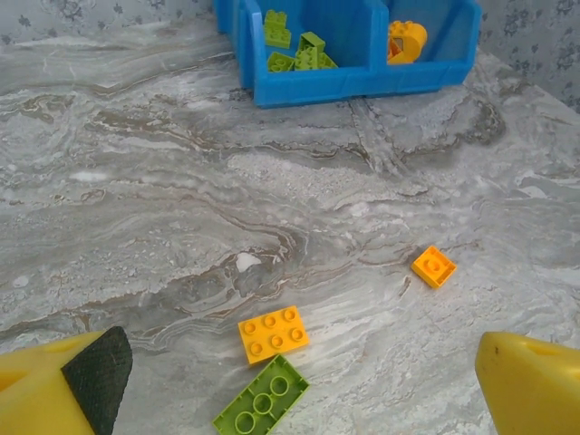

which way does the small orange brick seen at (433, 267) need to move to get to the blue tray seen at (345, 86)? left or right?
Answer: left
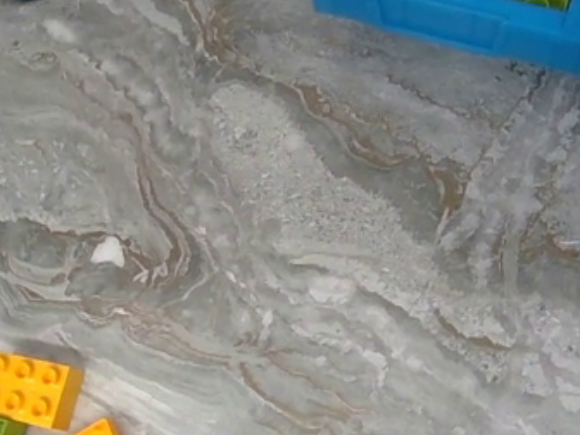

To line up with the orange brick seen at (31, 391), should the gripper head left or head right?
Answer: left
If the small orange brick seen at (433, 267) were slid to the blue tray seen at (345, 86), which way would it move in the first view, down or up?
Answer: up
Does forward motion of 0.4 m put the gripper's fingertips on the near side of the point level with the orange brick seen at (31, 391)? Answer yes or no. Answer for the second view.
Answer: no
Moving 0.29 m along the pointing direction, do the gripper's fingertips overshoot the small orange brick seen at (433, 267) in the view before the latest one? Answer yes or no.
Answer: yes
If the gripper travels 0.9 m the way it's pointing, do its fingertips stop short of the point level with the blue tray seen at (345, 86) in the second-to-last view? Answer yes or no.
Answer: no
